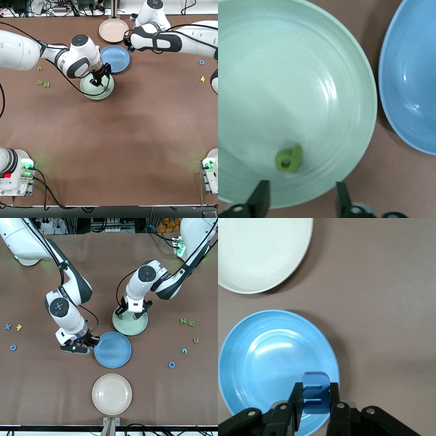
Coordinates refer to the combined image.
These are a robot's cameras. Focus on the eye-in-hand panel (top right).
**how much the gripper must go left-right, up-down and front-back for touching the green letter at (288, 159)?**
Left 0.02 m, then up 0.02 m, then forward 0.06 m.

